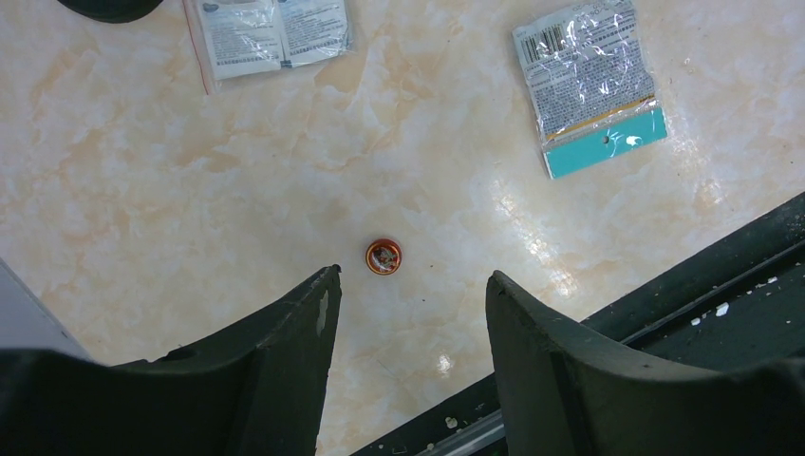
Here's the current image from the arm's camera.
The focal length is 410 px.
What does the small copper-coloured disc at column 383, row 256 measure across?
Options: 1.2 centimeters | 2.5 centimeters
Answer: 2.5 centimeters
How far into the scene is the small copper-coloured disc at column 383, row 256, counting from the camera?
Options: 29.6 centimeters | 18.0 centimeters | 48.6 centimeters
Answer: 29.6 centimeters
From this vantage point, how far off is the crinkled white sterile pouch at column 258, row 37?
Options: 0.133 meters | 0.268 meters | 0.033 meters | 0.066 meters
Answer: 0.268 meters
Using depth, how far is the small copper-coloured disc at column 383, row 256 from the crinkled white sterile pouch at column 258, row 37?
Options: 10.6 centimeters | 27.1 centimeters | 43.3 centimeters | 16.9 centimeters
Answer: 16.9 centimeters
